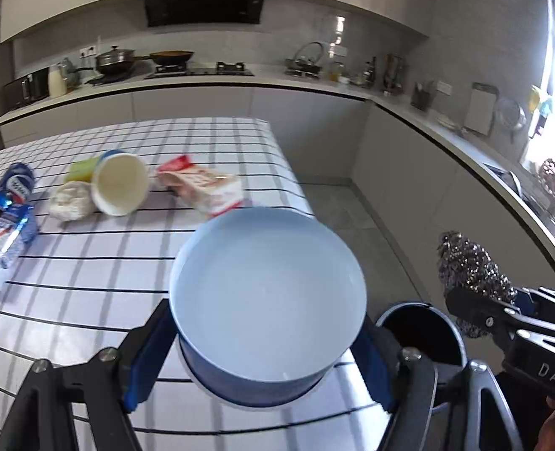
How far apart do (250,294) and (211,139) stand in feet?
1.364

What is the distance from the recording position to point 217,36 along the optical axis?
1.555 metres

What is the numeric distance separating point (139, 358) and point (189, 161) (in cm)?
29.2

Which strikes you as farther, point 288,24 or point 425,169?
point 288,24

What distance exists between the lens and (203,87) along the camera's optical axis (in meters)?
1.357

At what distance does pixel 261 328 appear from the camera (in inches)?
3.07

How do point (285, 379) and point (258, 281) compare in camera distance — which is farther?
point (258, 281)

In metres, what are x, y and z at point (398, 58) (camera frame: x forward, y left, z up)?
(1.722, -1.094, 1.458)

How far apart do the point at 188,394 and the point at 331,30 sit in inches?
93.09

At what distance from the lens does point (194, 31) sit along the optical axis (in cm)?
148.1

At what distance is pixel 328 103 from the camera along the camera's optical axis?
159.1 centimetres

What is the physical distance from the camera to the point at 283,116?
5.261 feet

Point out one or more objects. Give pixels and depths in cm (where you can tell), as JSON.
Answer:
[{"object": "blue cup", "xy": [268, 305], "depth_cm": 8.3}, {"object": "tipped paper cup", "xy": [120, 187], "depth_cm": 24.3}, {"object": "yellow sponge", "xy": [82, 170], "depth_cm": 28.2}, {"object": "crumpled white wad", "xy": [70, 200], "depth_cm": 21.7}, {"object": "milk carton", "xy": [2, 248]}, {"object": "bin", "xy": [419, 335], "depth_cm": 48.4}]

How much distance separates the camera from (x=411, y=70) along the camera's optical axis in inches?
68.97

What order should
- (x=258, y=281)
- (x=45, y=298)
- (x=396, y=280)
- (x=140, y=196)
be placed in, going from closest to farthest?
(x=258, y=281) < (x=45, y=298) < (x=140, y=196) < (x=396, y=280)

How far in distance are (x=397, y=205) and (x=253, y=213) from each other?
1.601 meters

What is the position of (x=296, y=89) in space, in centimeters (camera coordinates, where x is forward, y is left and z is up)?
(150.3, -13.4, 88.6)

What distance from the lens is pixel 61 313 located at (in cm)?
15.1
